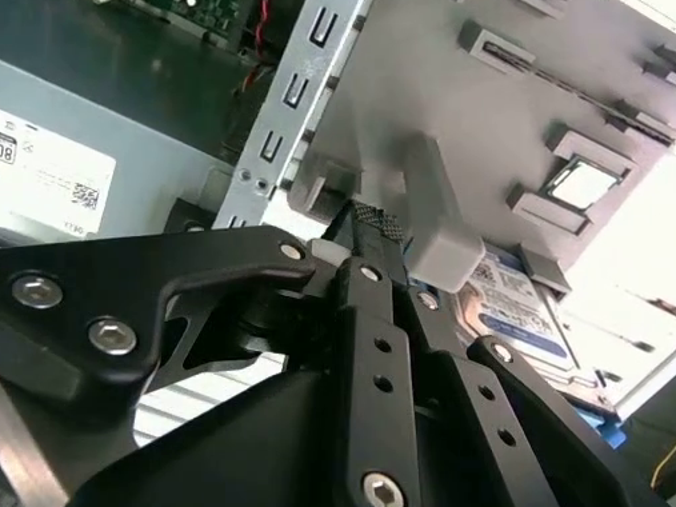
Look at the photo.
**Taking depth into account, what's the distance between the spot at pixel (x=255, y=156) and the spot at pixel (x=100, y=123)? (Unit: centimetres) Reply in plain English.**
The distance from the spot at pixel (x=255, y=156) to the spot at pixel (x=100, y=123) is 6.3 cm.

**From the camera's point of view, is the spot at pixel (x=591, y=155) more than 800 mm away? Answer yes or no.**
no

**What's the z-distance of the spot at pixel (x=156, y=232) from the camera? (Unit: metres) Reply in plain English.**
Along the camera's viewing axis, the spot at pixel (x=156, y=232) is 0.224 m out.

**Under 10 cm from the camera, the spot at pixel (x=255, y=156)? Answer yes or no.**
no

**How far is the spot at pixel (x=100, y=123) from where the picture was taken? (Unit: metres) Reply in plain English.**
The estimated depth of the spot at pixel (x=100, y=123) from the camera is 0.201 m.

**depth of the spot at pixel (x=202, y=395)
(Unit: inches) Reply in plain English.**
The z-distance from the camera to the spot at pixel (x=202, y=395) is 19.2 in.

